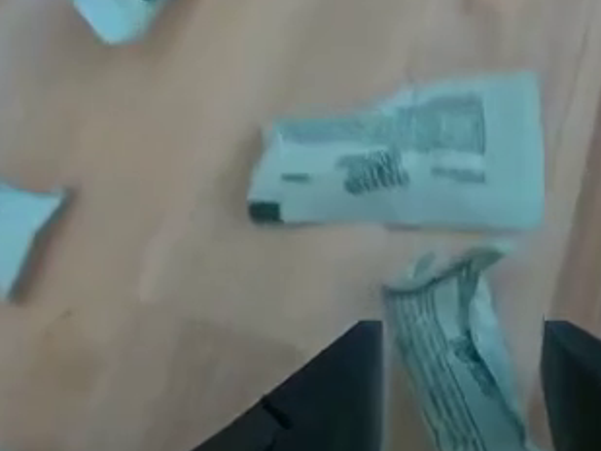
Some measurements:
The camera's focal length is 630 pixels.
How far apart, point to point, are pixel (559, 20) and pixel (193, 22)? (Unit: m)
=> About 0.089 m apart.
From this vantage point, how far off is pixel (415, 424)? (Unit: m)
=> It's 0.115 m away.
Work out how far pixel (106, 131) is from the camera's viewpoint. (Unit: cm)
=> Close to 16.2 cm.
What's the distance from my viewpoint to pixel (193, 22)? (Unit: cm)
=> I'd say 16.6 cm.
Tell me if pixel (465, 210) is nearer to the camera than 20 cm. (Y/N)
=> Y
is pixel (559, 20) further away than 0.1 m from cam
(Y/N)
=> Y
